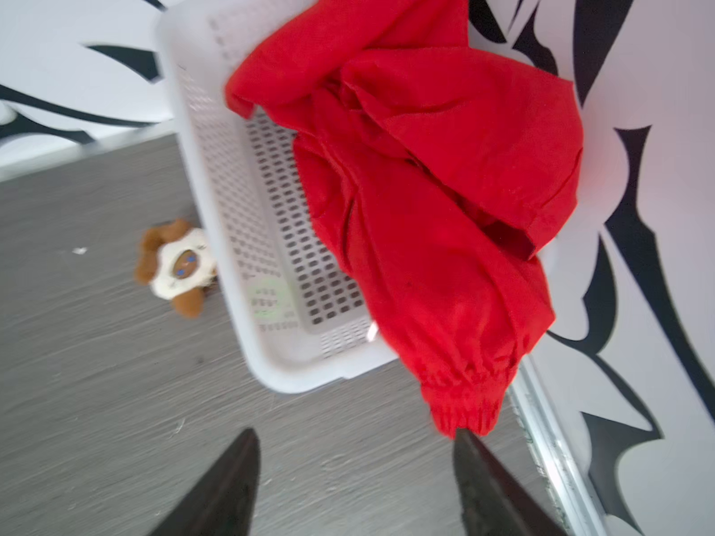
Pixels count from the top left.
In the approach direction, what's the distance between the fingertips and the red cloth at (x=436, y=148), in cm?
18.9 centimetres
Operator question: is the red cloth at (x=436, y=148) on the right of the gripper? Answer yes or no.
yes
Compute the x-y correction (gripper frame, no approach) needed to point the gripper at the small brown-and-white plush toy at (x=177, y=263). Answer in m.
left 0.172 metres / down 0.038 metres
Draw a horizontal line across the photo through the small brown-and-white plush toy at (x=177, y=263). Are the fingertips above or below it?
below
